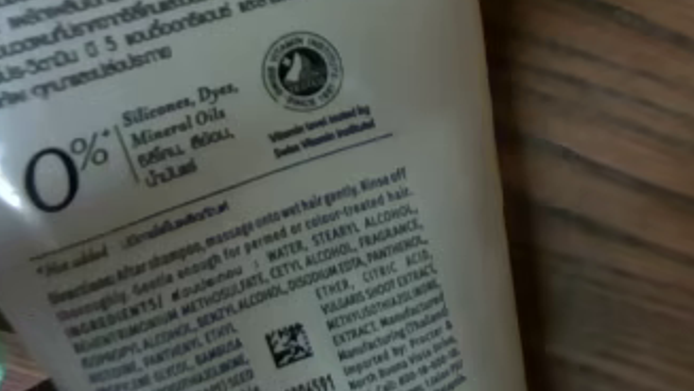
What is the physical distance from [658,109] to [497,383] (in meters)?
0.045

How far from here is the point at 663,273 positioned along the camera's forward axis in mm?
107

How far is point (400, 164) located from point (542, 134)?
3.0 centimetres

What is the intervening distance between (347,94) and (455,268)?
28 mm

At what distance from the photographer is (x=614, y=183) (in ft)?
0.330

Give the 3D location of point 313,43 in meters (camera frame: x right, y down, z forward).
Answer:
(-0.003, -0.016, 0.072)

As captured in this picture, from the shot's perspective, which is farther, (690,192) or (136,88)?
(690,192)

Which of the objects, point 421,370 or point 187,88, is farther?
point 421,370

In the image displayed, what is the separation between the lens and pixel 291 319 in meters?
0.083

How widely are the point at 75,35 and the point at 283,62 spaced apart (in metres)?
0.019

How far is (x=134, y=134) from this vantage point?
7.1 cm

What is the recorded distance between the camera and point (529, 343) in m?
0.120

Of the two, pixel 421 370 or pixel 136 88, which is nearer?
pixel 136 88

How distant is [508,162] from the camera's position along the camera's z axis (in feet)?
0.336

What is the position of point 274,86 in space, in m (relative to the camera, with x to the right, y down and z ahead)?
(-0.007, -0.011, 0.072)

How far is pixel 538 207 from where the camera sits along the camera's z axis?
10.6cm

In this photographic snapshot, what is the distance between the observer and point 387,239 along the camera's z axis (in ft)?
0.270

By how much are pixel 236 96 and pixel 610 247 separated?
0.218 feet

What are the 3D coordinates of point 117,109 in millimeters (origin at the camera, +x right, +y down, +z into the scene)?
(-22, -9, 70)

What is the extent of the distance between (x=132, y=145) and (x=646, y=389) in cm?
9.9

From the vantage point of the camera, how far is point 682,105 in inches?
3.61
